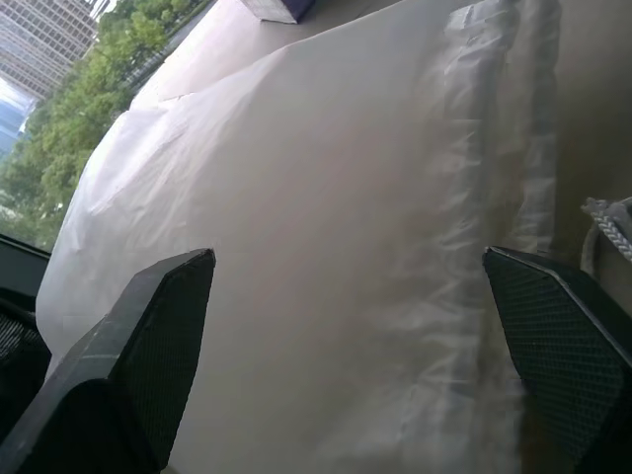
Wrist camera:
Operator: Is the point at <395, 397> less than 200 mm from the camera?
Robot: yes
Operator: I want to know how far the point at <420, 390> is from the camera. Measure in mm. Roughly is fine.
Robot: 96 mm
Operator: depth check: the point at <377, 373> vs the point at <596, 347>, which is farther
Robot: the point at <377, 373>
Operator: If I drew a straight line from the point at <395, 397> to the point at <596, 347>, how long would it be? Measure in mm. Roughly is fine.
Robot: 48 mm
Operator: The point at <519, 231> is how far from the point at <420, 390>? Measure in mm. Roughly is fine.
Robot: 51 mm
